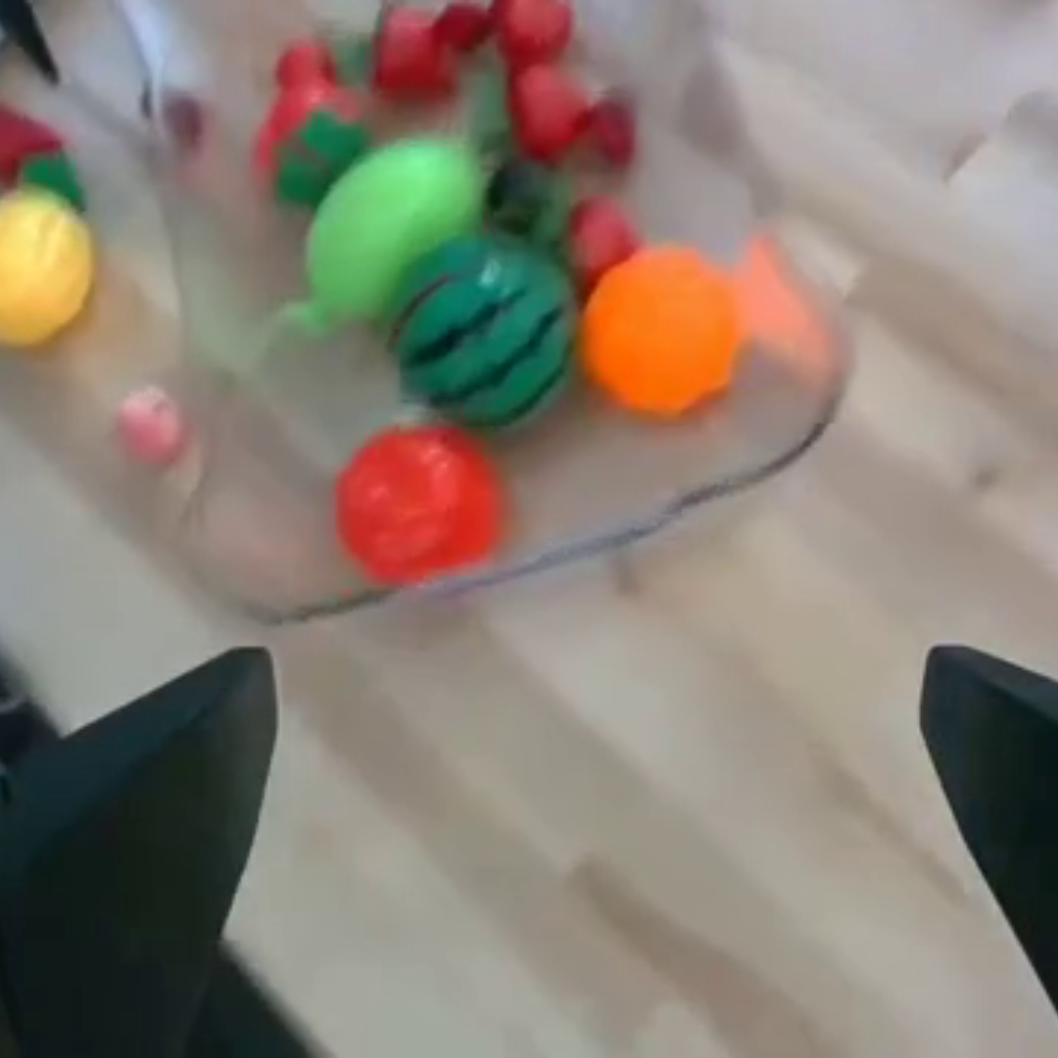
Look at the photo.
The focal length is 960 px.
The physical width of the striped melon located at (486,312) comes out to 5.6 centimetres.
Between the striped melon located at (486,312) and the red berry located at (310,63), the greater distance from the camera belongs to the red berry.
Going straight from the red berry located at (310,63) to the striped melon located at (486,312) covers 15.3 centimetres.
